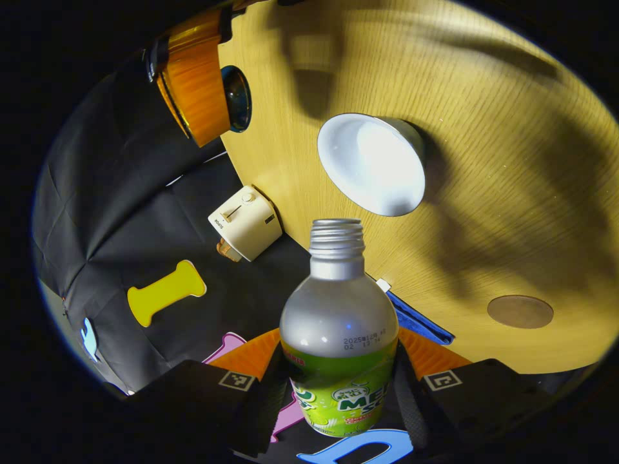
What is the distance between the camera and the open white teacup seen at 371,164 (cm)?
around 14 centimetres

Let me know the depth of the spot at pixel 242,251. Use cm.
around 56 centimetres

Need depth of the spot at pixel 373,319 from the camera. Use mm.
around 81 millimetres

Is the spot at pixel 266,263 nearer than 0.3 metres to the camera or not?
nope

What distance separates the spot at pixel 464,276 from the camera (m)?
around 0.19 metres

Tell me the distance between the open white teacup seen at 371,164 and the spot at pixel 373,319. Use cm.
around 12 centimetres

